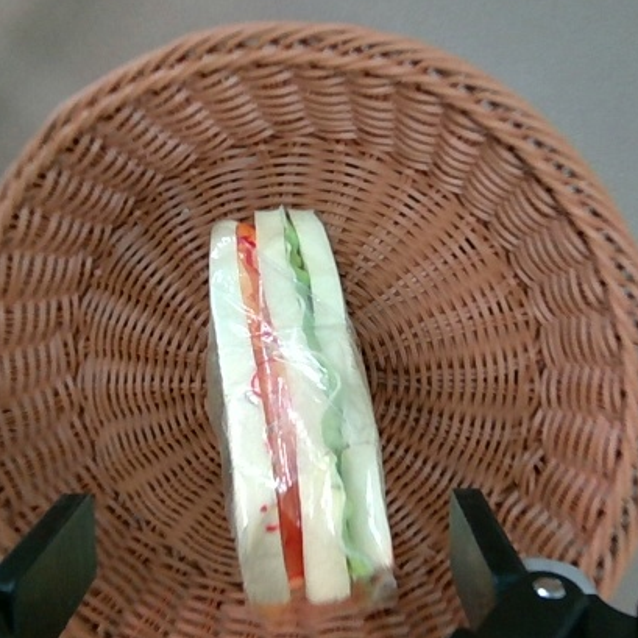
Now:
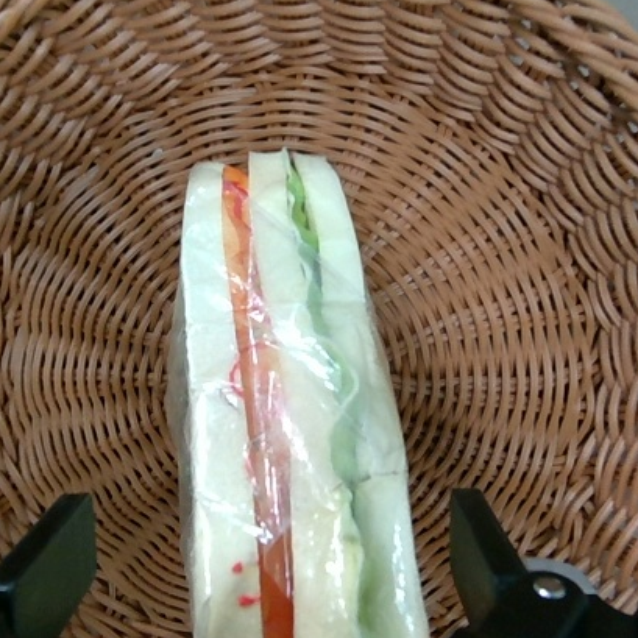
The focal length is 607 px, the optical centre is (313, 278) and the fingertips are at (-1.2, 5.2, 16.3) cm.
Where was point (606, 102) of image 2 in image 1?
[516, 160]
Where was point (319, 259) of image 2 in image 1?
[310, 293]
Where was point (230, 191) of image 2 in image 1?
[242, 244]
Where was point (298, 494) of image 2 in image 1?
[301, 459]
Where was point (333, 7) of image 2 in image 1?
[309, 97]
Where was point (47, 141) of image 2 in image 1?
[101, 210]
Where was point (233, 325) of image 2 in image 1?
[251, 346]
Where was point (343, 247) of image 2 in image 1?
[328, 282]
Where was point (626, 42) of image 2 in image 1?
[527, 119]
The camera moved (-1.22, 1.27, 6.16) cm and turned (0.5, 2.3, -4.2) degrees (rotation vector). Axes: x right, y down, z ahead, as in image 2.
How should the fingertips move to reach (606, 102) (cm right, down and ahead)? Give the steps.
In image 1: (516, 160)
Lens distortion: small
Without the rotation = (516, 160) rotated by (-0.5, -2.3, 4.2) degrees = (497, 181)
Parallax in x = 497 - 606 = -109 px
Pixels from centre = 497 - 313 = 184 px
Depth = (focal length · move right - pixels from centre · move ahead) / parallax = (607 · (-1.22) - 184 · 6.16) / (-109) = (-740.54 - 1133.44) / (-109) = -1873.98 / (-109) = 17.2 cm
Right of the camera = (x - centre x) · depth / focal length = (606 - 313) · 17.2 / 607 = 8.3 cm
Down from the camera = (y - centre y) · depth / focal length = (102 - 278) · 17.2 / 607 = -5.0 cm
From the fingertips = (right, down, depth) - fingertips = (8.3, -5.0, 17.2) - (-1.2, 5.2, 16.3) = (9.5, -10.2, 0.9) cm
Would the fingertips close on that exact spot? no
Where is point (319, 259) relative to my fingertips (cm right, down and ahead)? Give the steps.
In image 1: (310, 293)
Lens distortion: small
Without the rotation = (310, 293) rotated by (-0.5, -2.3, 4.2) degrees = (284, 297)
Parallax in y = 297 - 259 = 38 px
Pixels from centre = 297 - 278 = 19 px
Depth = (focal length · move down - pixels from centre · move ahead) / parallax = (607 · 1.27 - 19 · 6.16) / 38 = (770.89 - 117.04) / 38 = 653.85 / 38 = 17.2 cm
Right of the camera = (x - centre x) · depth / focal length = (319 - 313) · 17.2 / 607 = 0.2 cm
Down from the camera = (y - centre y) · depth / focal length = (259 - 278) · 17.2 / 607 = -0.5 cm
From the fingertips = (right, down, depth) - fingertips = (0.2, -0.5, 17.2) - (-1.2, 5.2, 16.3) = (1.4, -5.7, 0.9) cm
Would the fingertips close on that exact spot? no
